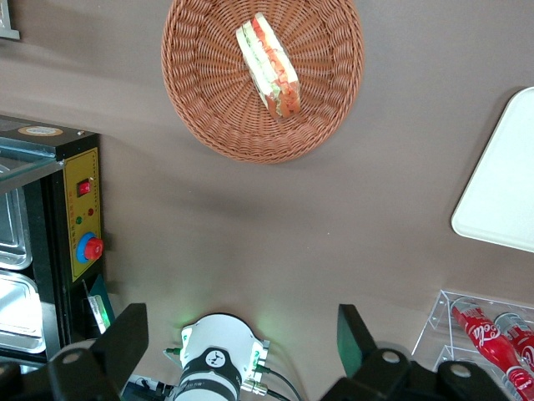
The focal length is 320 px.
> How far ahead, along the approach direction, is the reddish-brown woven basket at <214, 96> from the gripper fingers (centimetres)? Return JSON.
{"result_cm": 39.9}
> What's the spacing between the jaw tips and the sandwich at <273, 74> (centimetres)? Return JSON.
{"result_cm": 32.9}
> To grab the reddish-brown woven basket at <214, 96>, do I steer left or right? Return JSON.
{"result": "left"}
